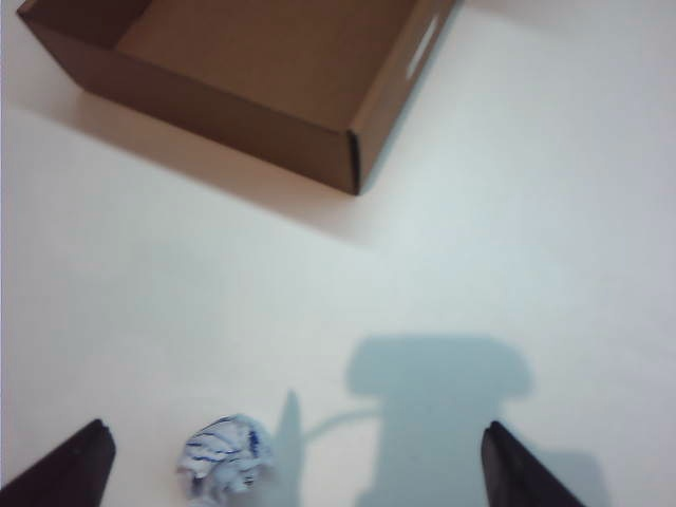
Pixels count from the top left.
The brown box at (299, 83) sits 258 millimetres from the gripper's fingertips.
